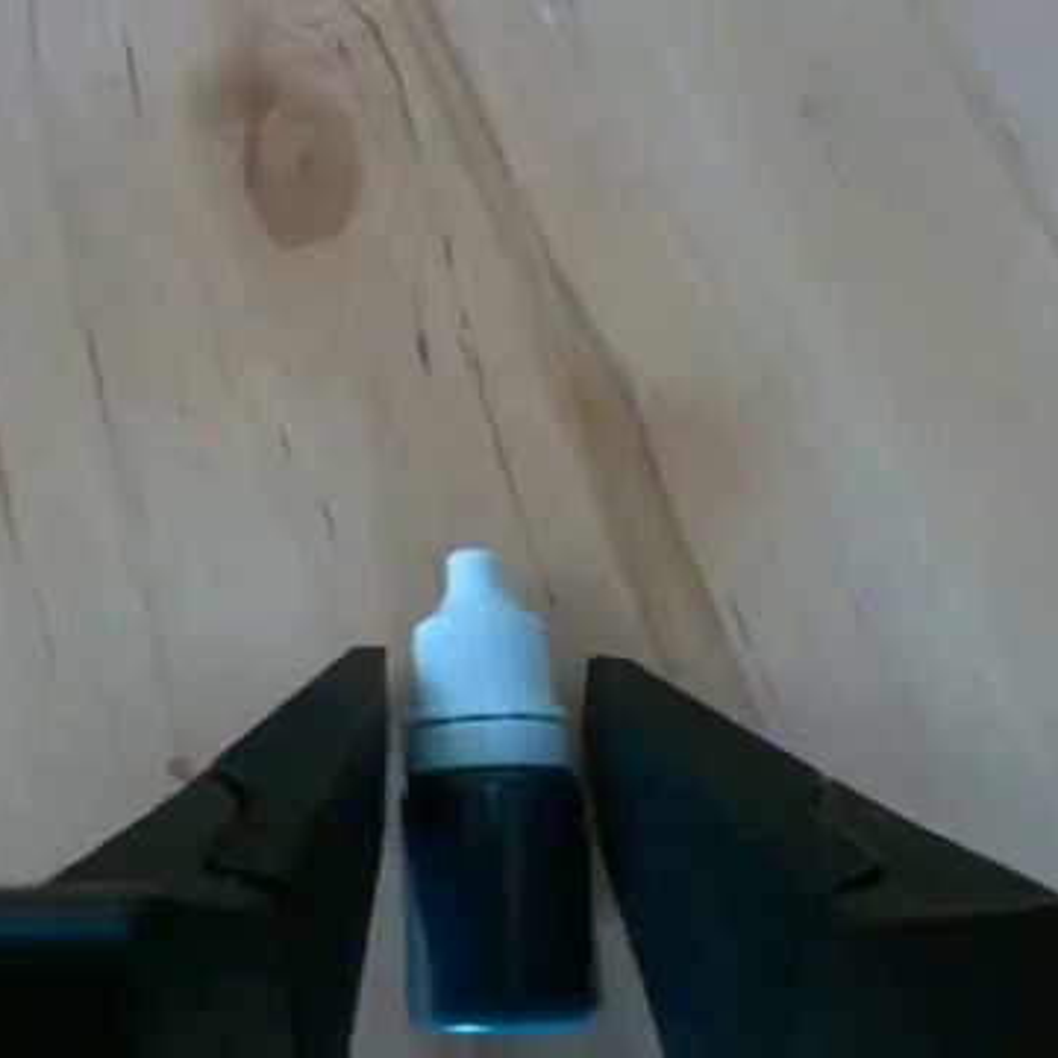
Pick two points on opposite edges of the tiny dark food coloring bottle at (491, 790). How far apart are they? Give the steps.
Real size: about 1.7 cm
Endpoints: (404, 794), (578, 788)
Size in the image = sqrt((578 - 404)^2 + (794 - 788)^2) = 174 px
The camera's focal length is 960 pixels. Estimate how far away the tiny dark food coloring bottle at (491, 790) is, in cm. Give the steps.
Depth = focal length * real size / size in the image = 960 * 1.7 / 174 = 9.4 cm
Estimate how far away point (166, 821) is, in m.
0.066
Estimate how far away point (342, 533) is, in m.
0.117
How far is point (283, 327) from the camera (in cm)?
12.6
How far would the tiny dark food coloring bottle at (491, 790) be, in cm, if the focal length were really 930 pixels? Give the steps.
Depth = focal length * real size / size in the image = 930 * 1.7 / 174 = 9.1 cm
